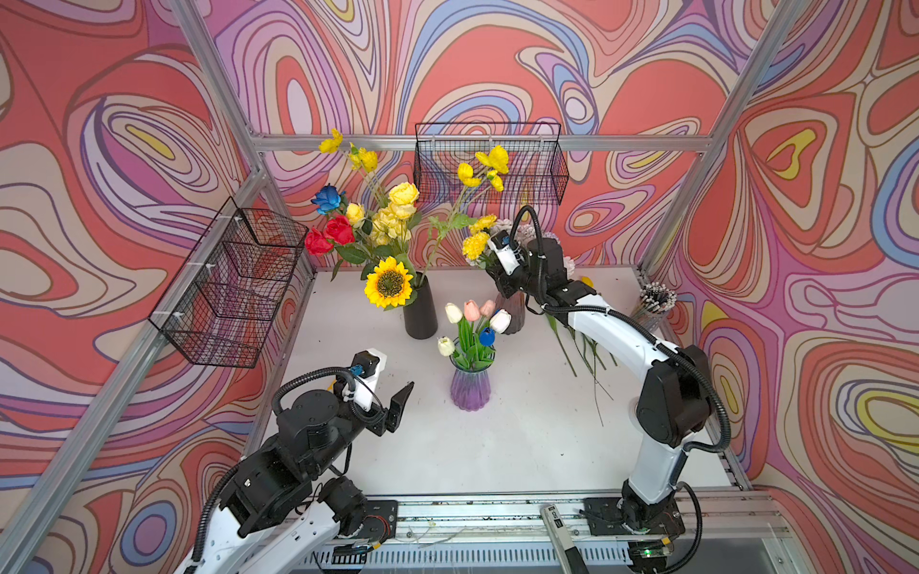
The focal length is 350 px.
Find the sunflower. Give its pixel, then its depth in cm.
(387, 286), 66.7 cm
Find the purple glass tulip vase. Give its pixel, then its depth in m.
(469, 392), 0.965 m
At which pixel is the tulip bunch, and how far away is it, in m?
(477, 325), 0.779 m
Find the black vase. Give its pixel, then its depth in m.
(418, 324), 1.032 m
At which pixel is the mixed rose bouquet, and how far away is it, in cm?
(350, 235), 69.5 cm
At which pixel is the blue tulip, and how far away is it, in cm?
(488, 335), 67.8 cm
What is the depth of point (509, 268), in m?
0.771
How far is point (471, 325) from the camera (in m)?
0.756
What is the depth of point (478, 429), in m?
0.875
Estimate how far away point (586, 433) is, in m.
0.866
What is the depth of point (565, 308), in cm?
63.1
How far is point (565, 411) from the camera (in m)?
0.903
